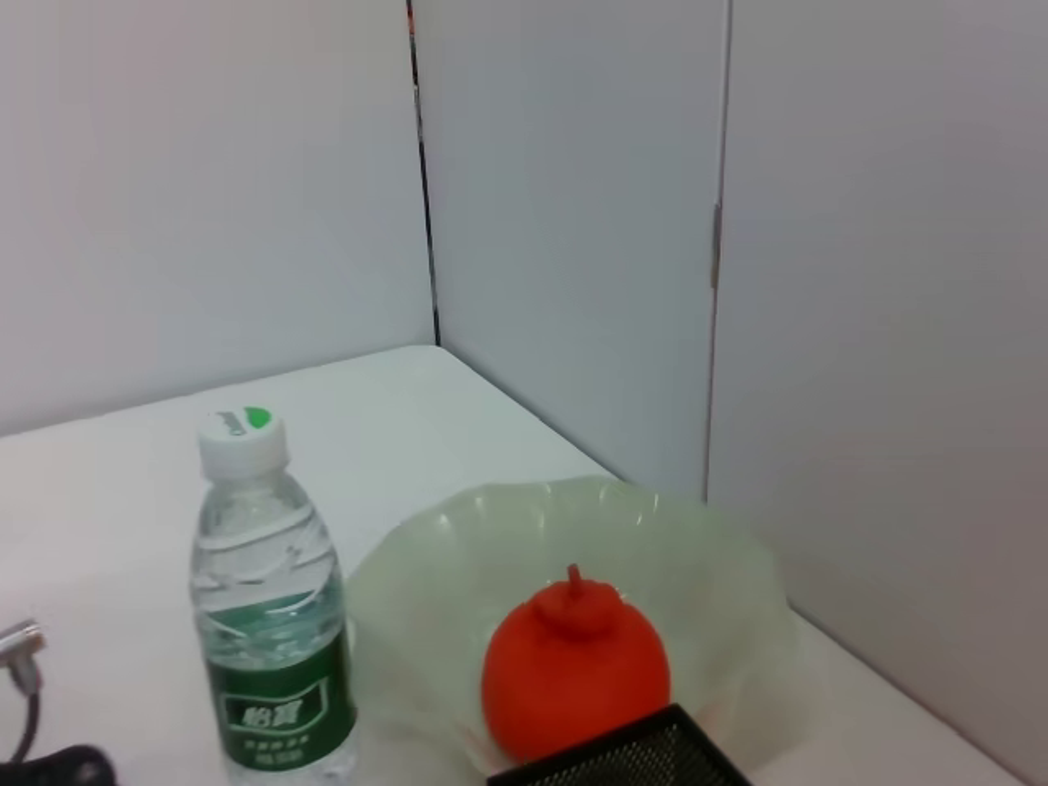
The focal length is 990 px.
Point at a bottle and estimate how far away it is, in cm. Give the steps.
Position in the image: (267, 577)
Edges: (194, 605), (341, 591)
Size in pixels = √((341 − 194)² + (605 − 591)²) = 148 px
True size ≈ 5.7 cm
Distance from the camera = focal length × true size ÷ size in pixels = 990 × 5.7 ÷ 148 = 38.1 cm
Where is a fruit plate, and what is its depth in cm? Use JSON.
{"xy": [428, 598], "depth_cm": 52.7}
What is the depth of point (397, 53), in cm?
81.6
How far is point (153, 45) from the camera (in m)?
0.731
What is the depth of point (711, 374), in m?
0.570
